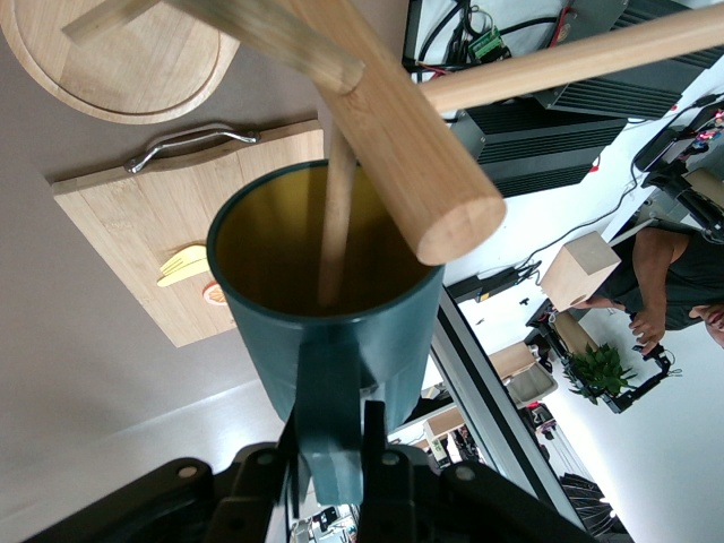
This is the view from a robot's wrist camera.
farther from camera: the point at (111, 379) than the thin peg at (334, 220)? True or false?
true
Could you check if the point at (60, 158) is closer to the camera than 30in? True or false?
true
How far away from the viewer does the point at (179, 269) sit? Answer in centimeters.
49cm
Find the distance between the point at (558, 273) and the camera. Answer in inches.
42in
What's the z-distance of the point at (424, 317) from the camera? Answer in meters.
0.15m
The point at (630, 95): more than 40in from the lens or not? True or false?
false
